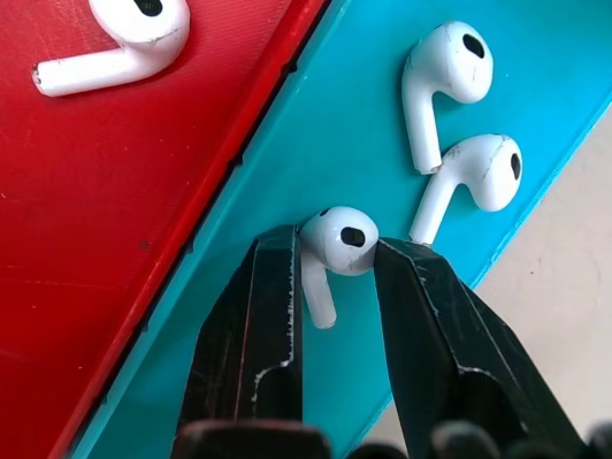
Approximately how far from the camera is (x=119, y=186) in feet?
0.314

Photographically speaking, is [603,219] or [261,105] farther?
[603,219]

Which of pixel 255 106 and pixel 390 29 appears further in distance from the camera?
pixel 390 29

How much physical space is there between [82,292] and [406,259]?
72mm

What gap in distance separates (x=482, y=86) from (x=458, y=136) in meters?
0.015

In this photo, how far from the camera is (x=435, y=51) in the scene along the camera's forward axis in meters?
0.091

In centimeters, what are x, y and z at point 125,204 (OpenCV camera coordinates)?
(-3.8, -0.5, 9.7)

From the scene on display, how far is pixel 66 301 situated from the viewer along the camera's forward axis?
0.335 feet

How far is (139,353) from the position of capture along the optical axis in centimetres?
7.8

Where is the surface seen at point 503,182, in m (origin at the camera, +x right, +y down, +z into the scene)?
(0.044, -0.011, 0.101)

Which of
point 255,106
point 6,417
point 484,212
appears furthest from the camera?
point 484,212

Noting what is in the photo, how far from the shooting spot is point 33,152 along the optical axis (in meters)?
0.091

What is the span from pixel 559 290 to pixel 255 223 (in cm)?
9.0

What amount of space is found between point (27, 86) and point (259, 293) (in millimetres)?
62

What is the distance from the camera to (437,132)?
4.13 inches

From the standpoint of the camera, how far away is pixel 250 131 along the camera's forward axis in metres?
0.069

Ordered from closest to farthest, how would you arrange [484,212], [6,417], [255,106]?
[255,106] < [6,417] < [484,212]

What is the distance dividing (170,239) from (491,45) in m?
0.081

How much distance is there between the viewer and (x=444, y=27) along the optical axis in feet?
0.296

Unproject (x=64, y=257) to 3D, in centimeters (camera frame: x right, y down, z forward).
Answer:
(-5.3, 0.6, 9.9)

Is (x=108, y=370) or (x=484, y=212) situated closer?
(x=108, y=370)

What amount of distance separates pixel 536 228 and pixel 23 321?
129 mm

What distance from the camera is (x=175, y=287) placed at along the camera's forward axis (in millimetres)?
75
